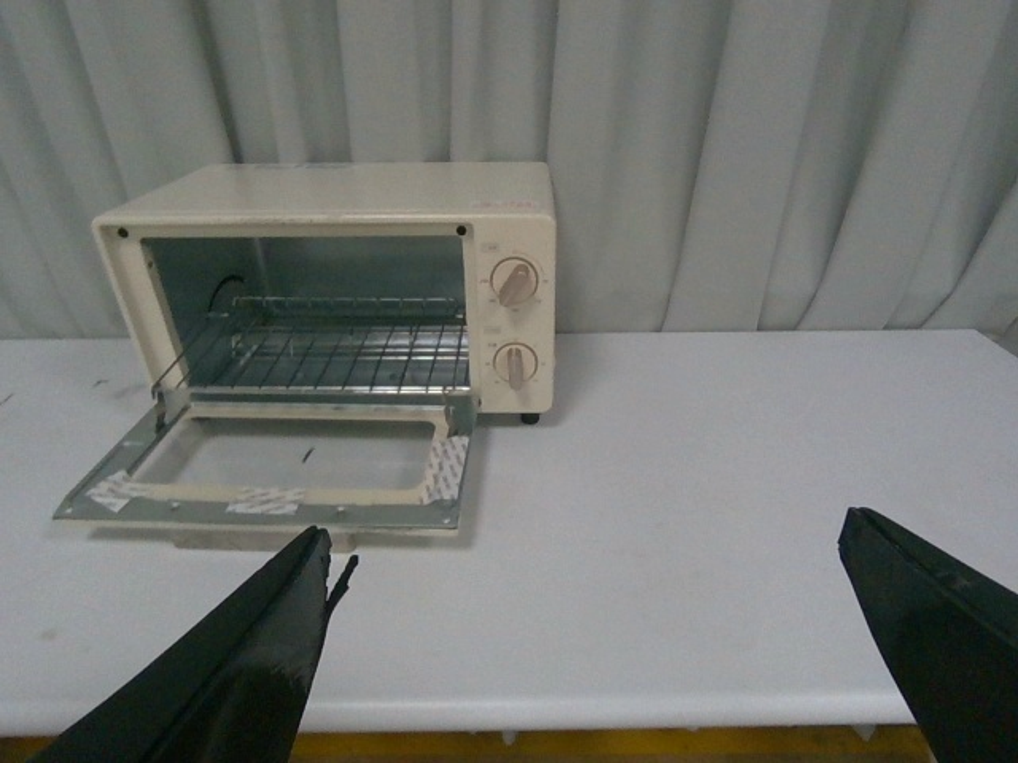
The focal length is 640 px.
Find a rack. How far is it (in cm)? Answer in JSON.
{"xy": [271, 342], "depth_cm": 65.7}
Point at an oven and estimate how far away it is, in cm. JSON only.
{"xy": [330, 318], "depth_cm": 68.4}
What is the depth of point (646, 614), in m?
0.408
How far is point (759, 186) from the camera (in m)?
0.635
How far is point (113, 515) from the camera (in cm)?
42.5
